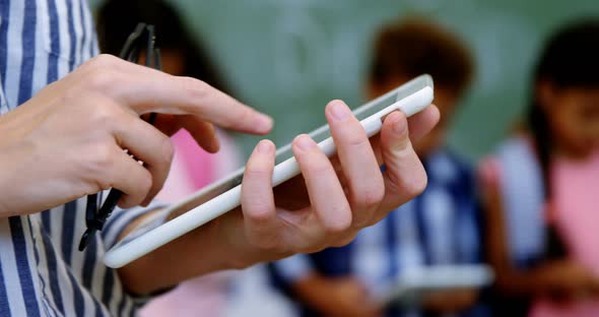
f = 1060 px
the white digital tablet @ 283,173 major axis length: 8 inches
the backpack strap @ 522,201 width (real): 2 inches
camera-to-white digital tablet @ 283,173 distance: 23 inches
